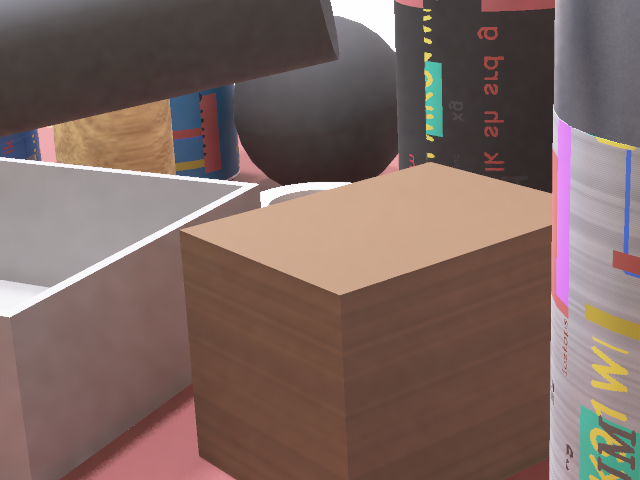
Q: Next, the distance between the ball at column 324, row 114 and the block at column 375, row 331. Answer in mm.
A: 213 mm
Q: How far away from the viewer does the ball at column 324, row 114 sit in mm?
A: 448 mm
Q: What's farther from the viewpoint: the block at column 375, row 331 or pixel column 247, row 100?
A: Pixel column 247, row 100
Q: Can you measure pixel column 495, row 212 to pixel column 291, row 47 in mm?
A: 108 mm
